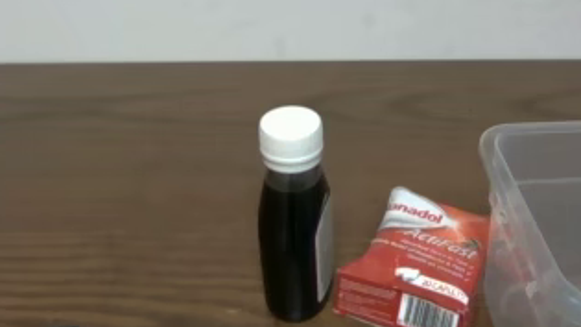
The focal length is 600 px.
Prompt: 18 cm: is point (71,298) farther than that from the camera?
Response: yes

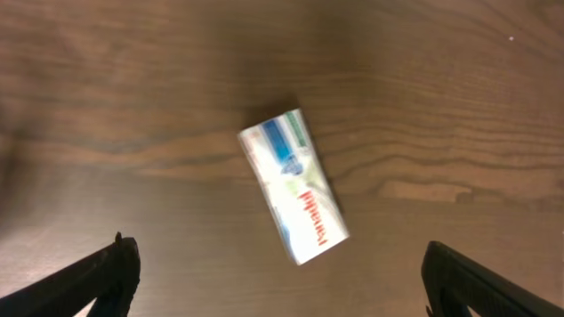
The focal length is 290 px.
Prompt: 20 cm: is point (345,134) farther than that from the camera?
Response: yes

